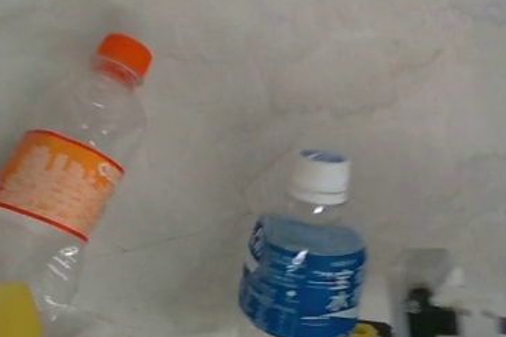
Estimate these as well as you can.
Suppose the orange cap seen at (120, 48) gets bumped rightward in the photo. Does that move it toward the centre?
yes
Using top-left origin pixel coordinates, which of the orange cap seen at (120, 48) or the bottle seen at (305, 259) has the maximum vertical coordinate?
the bottle
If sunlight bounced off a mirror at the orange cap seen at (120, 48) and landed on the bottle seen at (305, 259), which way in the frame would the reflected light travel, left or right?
right
